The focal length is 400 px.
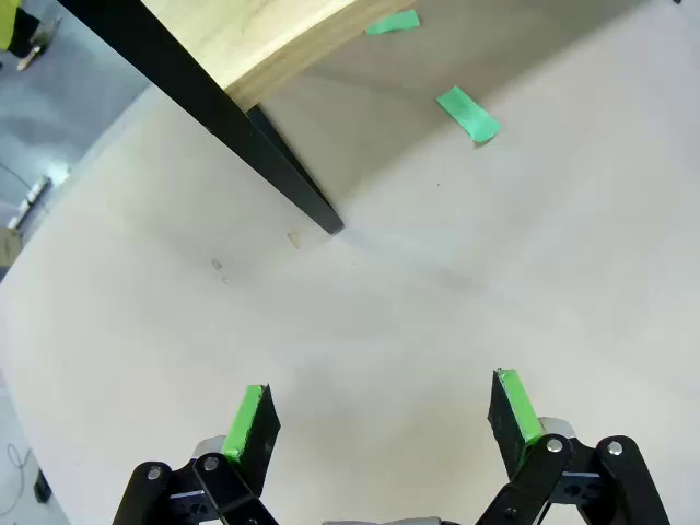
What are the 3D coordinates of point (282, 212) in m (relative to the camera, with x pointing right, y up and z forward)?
(-0.048, 0.038, 0.262)

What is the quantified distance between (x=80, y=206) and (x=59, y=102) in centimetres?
190.0

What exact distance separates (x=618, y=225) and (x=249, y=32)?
9.45 inches

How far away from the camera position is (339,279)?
0.817 feet

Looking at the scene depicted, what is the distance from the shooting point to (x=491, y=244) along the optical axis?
0.234 meters

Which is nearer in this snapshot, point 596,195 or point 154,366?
point 596,195

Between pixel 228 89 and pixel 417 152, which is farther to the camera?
pixel 417 152

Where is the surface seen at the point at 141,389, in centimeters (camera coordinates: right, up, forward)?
(-16.4, -9.3, 26.7)

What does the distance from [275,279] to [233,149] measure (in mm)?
146

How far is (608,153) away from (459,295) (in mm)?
146

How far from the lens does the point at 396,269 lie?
243mm

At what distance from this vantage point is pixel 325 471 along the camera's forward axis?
0.771ft

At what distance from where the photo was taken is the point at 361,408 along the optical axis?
23.6cm

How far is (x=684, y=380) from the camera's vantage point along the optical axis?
19.6 cm

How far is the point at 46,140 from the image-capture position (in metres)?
1.494

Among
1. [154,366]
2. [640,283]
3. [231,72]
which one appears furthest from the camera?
[154,366]

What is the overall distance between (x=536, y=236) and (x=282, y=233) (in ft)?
0.536

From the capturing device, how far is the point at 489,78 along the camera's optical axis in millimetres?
247

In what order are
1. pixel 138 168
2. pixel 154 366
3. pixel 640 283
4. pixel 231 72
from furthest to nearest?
pixel 138 168, pixel 154 366, pixel 640 283, pixel 231 72

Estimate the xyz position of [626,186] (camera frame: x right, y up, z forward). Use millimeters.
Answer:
(184, 56, 221)

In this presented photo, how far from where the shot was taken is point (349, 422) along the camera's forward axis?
0.775 ft

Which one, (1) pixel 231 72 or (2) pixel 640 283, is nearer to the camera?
(1) pixel 231 72

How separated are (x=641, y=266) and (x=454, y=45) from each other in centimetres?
20.4
